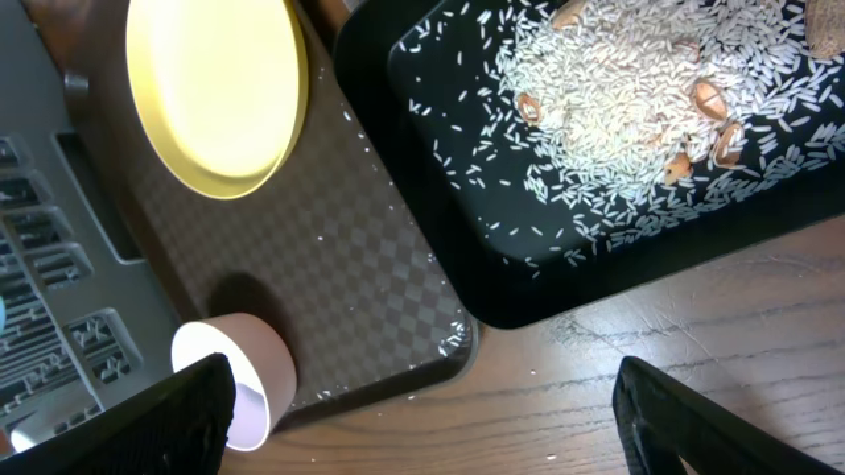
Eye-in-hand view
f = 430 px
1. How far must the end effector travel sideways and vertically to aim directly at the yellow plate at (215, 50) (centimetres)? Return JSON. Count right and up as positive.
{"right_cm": -15.4, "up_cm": 6.5}
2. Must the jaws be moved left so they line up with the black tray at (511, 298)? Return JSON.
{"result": false}
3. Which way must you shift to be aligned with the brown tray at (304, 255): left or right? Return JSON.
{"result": "left"}
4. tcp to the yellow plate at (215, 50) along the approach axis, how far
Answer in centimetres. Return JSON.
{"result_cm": 27.6}
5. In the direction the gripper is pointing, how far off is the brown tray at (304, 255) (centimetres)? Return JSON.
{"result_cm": 22.5}
